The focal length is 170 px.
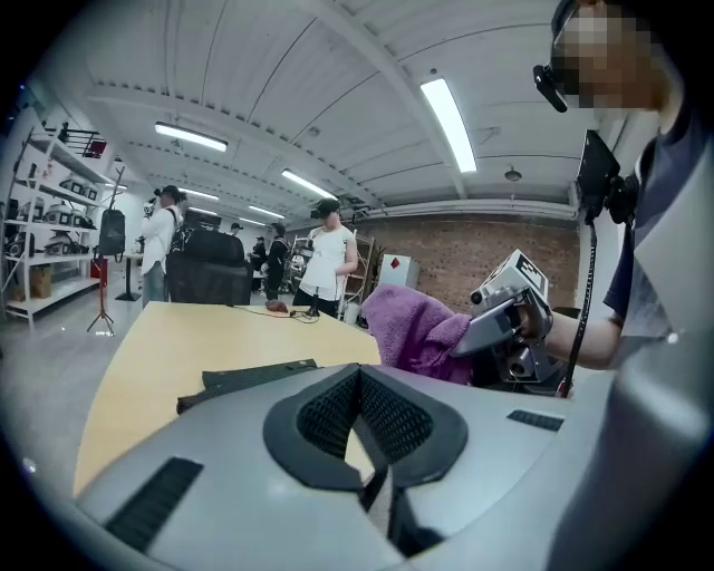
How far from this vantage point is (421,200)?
329.5 cm

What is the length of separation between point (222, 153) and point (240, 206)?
2.421 m

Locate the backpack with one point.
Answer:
(248,378)

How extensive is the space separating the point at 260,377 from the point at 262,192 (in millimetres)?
5173

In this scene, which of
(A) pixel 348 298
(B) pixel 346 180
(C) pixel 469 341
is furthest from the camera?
(A) pixel 348 298

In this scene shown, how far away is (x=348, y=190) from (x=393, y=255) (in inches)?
66.71

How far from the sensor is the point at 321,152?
2.353 meters

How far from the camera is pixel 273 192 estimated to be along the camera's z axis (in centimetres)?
382.1

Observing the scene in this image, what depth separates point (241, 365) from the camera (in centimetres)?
38.5

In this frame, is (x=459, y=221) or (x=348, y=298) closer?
(x=459, y=221)

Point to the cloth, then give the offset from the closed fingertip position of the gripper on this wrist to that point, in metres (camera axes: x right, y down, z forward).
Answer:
(415, 330), offset (0.049, -0.007, 0.046)

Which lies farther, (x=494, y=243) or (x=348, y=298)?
(x=348, y=298)

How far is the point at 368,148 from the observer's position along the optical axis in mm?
2115

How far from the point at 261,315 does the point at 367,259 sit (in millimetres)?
3318

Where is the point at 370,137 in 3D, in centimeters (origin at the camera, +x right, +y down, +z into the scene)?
(19.3, -199.3, 187.2)

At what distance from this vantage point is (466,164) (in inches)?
57.65

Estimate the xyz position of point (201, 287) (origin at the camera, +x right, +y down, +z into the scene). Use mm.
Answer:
(-848, 23, 724)

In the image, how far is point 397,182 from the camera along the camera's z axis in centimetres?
285.1

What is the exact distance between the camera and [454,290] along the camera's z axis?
8.751 feet
